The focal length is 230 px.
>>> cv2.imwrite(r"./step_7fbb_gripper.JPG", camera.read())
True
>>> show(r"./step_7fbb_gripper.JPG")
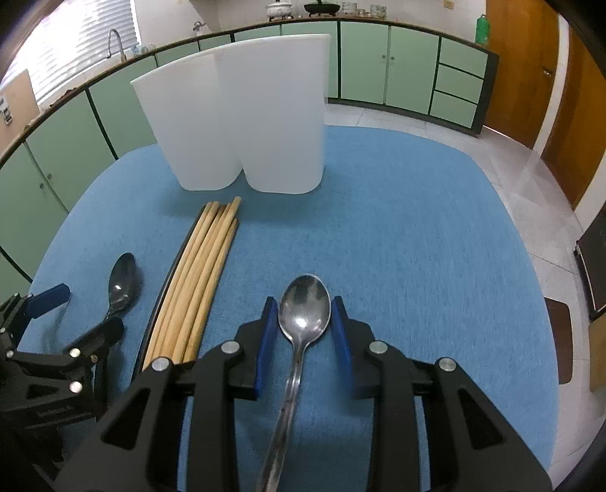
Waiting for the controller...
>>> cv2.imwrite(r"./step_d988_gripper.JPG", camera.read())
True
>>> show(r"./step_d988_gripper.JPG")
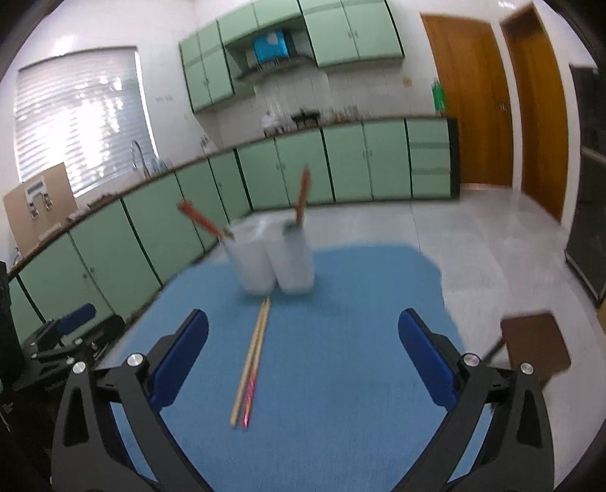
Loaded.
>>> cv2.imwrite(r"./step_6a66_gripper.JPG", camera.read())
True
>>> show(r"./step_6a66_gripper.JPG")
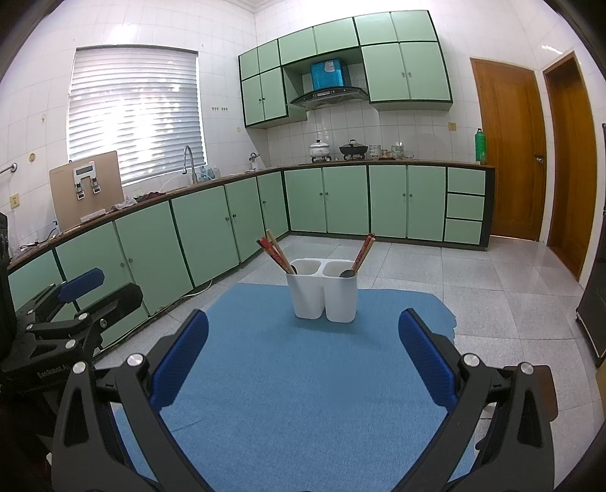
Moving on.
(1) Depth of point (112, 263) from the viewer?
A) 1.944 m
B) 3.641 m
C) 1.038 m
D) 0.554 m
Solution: C) 1.038 m
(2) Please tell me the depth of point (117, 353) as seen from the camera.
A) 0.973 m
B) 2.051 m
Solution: A) 0.973 m
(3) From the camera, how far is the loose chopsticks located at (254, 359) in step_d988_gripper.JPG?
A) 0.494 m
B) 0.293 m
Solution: B) 0.293 m
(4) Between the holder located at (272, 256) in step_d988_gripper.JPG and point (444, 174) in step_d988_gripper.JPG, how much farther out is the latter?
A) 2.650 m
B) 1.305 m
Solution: B) 1.305 m
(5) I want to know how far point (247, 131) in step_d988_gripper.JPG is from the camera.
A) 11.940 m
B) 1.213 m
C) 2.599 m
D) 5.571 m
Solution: C) 2.599 m
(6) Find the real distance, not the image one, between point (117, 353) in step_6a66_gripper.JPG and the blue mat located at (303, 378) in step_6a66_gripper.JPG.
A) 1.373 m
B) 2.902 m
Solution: A) 1.373 m
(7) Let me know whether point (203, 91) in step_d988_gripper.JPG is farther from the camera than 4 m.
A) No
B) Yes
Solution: A) No
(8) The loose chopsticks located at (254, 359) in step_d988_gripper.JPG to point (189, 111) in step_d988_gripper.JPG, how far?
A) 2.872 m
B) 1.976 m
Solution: A) 2.872 m
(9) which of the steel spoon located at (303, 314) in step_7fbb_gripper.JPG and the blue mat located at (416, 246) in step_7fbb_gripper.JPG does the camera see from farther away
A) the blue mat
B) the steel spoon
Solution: A) the blue mat
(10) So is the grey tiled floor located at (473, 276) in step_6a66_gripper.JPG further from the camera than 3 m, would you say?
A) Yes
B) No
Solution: B) No
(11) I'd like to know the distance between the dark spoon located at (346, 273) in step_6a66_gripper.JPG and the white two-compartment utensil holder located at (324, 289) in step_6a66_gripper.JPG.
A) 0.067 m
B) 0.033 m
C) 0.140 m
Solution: A) 0.067 m
